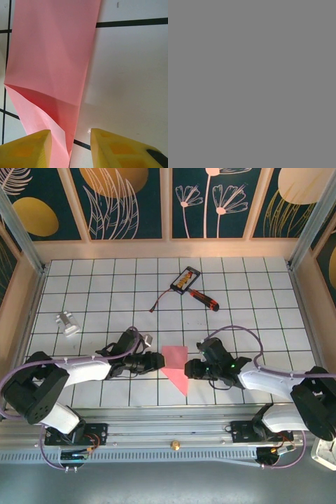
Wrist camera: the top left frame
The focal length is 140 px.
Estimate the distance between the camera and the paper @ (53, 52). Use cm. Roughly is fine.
13 centimetres.

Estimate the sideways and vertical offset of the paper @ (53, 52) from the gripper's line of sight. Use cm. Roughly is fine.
1 centimetre left and 4 centimetres up.

